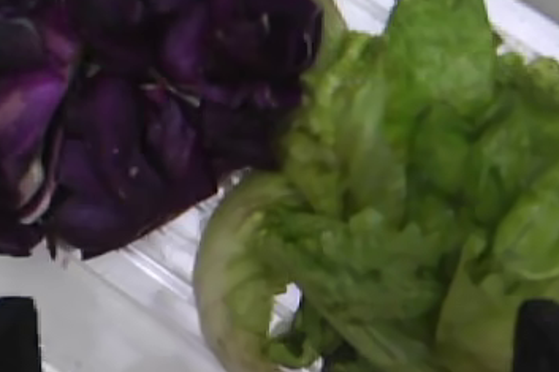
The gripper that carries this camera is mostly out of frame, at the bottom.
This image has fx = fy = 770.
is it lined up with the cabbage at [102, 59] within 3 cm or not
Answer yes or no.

No.

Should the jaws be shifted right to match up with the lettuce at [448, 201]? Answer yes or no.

Yes.

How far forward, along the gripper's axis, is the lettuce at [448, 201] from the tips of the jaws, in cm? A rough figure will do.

5

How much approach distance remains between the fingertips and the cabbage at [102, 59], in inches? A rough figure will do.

3

